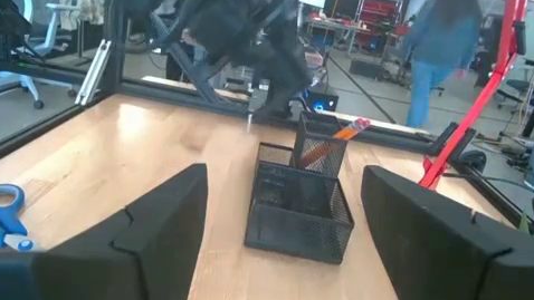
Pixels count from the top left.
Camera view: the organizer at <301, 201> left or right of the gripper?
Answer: Right.
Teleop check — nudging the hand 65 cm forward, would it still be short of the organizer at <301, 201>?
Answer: No.
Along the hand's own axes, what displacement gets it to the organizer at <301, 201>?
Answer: Right: 5.9 cm, down: 21.0 cm and forward: 32.5 cm.
